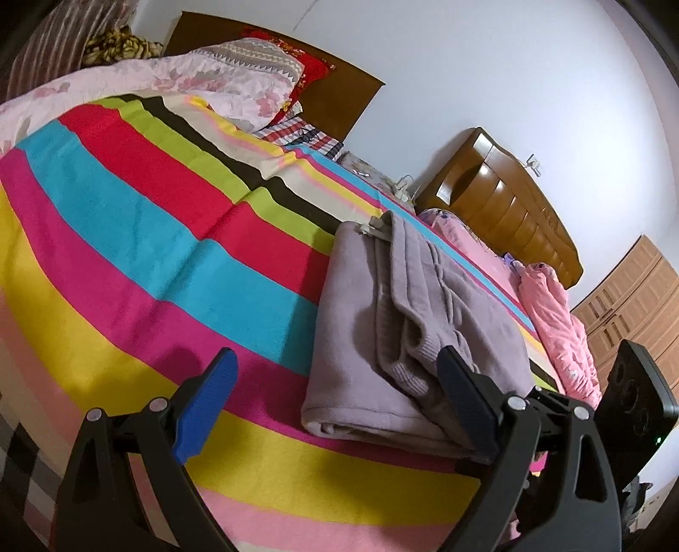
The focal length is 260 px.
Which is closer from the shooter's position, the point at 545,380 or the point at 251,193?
the point at 251,193

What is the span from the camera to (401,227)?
0.847ft

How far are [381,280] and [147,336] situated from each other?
17.3 cm

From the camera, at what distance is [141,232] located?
15.1 cm

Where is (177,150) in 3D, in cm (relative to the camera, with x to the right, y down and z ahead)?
(-17.3, -13.8, 21.9)

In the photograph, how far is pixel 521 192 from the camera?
1344 millimetres

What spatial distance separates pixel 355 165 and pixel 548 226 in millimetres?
1476

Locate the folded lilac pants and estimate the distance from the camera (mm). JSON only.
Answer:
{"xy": [408, 323], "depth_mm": 168}

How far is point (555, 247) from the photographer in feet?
4.958

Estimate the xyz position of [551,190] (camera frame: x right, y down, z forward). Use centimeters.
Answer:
(156.5, -65.6, 136.6)

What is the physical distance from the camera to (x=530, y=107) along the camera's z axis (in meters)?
1.051

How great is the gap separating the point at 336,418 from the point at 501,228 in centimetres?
177.5

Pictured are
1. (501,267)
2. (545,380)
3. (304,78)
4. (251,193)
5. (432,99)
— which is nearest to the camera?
(251,193)

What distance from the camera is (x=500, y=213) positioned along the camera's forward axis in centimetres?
141.7

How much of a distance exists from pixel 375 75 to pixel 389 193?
0.710 meters

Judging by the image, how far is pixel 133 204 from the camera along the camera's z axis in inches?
6.18

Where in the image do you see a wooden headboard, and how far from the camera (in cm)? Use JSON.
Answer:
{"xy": [509, 204], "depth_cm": 138.1}

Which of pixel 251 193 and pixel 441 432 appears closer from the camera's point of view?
pixel 441 432

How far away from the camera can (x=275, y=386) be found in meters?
0.144

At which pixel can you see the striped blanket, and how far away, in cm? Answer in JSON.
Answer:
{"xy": [169, 237], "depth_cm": 16.4}
